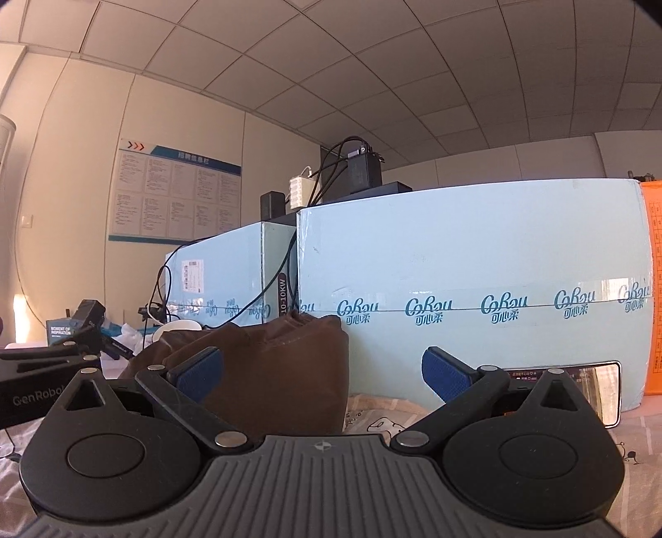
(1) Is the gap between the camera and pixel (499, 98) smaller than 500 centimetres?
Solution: yep
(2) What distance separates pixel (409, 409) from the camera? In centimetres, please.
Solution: 31.7 centimetres from the camera.
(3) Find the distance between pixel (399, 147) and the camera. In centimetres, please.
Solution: Approximately 363.4 centimetres.
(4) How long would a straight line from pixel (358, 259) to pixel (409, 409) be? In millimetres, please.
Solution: roughly 189 millimetres
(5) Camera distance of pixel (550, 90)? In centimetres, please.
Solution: Pixel (550, 90) sits about 192.7 centimetres away.
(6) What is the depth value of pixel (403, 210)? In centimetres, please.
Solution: It's 34.9 centimetres away.
